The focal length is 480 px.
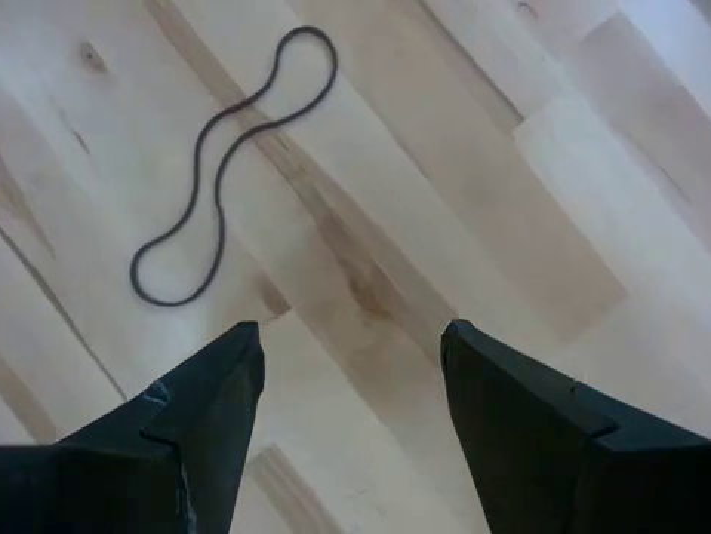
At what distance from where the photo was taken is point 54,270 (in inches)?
8.42

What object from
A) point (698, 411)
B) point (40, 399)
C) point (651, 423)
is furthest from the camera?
point (698, 411)

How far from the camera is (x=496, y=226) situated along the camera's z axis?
9.32 inches

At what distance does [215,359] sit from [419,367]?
15.8cm

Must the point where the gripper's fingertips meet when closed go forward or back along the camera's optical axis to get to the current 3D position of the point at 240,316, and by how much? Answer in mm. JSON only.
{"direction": "forward", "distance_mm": 112}

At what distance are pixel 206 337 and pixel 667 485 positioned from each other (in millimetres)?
196

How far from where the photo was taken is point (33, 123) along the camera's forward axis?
217 mm

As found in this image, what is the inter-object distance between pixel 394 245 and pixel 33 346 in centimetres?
17.5

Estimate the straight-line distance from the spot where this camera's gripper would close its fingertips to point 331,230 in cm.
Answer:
12.5

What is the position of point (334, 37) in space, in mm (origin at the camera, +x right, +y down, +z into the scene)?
(-11, -112, 235)

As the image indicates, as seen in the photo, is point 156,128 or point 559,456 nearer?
point 559,456

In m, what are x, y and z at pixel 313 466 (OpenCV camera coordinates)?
(-0.020, 0.091, 0.221)

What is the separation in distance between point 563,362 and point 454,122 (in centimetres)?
12.5

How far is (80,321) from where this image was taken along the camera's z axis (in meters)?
0.214

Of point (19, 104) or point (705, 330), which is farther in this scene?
point (705, 330)

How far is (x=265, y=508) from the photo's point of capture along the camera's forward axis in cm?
21.7

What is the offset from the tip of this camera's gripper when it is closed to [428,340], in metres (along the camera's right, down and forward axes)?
(0.033, 0.016, 0.120)

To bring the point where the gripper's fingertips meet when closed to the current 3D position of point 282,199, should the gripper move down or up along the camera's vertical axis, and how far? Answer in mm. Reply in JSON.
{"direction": "up", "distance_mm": 50}

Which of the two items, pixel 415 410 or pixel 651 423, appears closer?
pixel 651 423

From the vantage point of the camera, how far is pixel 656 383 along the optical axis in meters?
0.239

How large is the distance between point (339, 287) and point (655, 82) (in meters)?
0.186

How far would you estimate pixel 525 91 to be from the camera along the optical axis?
243mm

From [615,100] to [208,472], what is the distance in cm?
25.8

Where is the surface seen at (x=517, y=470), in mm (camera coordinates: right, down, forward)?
(26, 32, 79)

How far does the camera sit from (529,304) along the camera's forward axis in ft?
0.774

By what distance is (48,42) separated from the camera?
0.220 meters

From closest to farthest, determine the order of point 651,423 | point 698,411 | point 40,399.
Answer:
point 651,423 < point 40,399 < point 698,411
